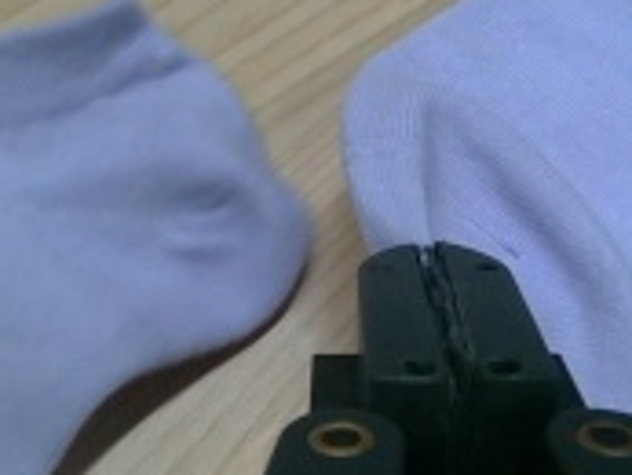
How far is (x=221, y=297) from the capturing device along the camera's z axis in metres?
0.142

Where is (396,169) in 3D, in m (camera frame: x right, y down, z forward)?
(0.012, -0.010, 0.113)

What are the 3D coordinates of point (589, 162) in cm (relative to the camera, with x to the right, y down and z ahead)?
(5.4, -1.5, 15.5)

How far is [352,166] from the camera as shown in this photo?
0.114 metres

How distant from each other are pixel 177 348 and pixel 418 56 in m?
0.072

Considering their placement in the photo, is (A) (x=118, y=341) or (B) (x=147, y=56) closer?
(A) (x=118, y=341)

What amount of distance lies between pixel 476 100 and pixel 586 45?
35 millimetres

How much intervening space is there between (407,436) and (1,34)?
0.392 feet

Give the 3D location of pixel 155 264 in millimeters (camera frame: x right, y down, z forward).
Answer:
(-29, 5, 144)

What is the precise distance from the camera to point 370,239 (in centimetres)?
11.4

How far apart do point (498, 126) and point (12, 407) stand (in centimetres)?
9.7

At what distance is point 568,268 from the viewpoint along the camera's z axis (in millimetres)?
132

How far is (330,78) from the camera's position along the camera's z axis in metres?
0.167

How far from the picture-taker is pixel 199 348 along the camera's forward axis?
0.139 m

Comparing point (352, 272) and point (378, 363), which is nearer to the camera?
point (378, 363)

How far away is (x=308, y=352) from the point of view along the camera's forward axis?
0.144m

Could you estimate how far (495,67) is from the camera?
0.530 ft

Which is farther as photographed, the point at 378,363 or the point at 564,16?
the point at 564,16

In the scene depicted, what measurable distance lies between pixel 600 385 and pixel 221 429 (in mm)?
64

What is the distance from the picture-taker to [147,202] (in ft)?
0.488

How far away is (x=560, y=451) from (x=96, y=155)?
0.361 feet

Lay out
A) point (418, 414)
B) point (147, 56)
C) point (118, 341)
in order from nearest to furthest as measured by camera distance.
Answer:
point (418, 414) → point (118, 341) → point (147, 56)

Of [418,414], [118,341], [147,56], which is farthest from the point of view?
[147,56]
